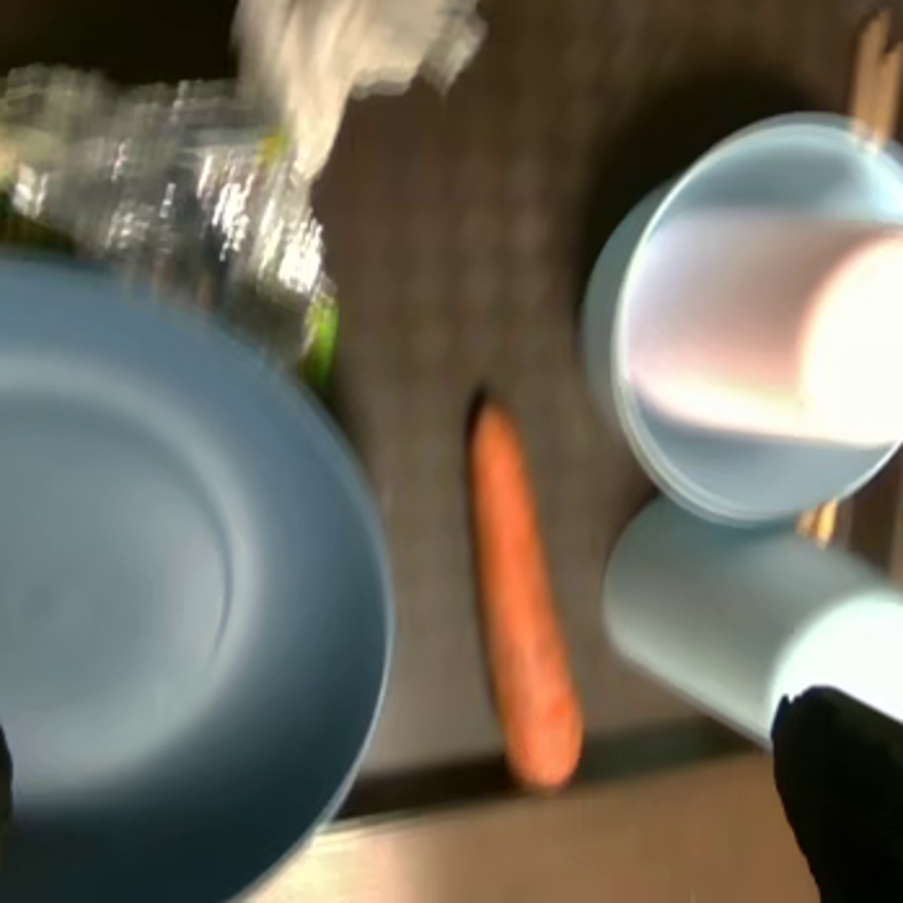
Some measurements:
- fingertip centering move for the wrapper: left 8 cm, up 4 cm
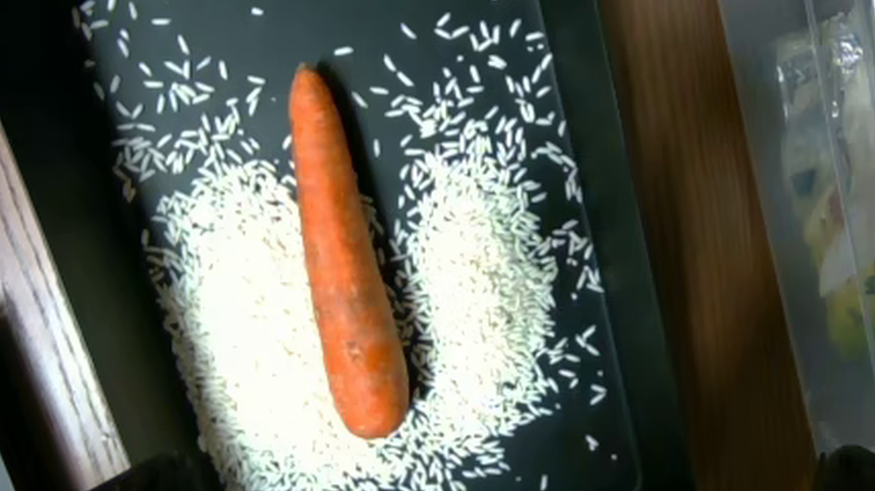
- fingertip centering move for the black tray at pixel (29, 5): left 15 cm, up 5 cm
